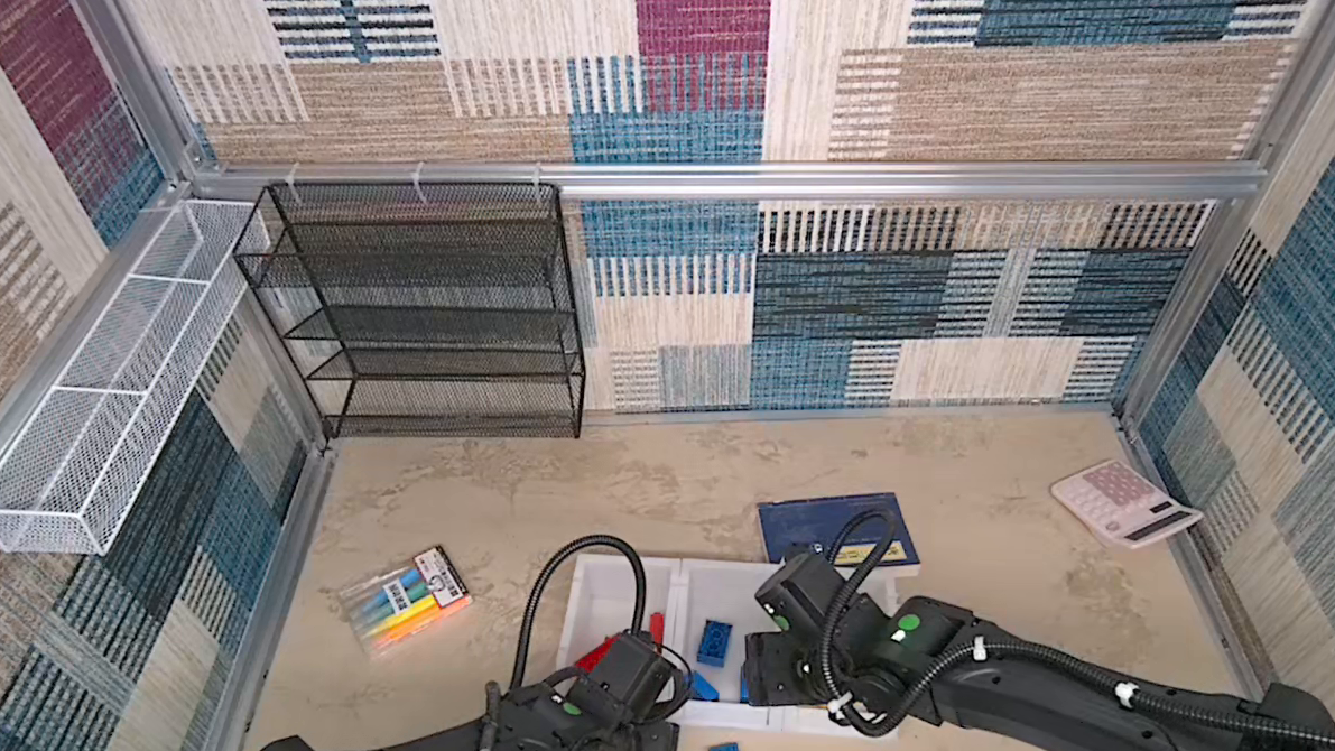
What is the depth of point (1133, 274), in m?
1.097
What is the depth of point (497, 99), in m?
0.899
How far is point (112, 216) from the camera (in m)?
0.847
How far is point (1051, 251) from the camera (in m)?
1.073
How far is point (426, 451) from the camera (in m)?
1.196
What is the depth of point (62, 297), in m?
0.777
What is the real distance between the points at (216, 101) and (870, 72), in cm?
68.7
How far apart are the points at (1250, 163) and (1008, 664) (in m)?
0.748
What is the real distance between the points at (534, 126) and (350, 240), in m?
0.281
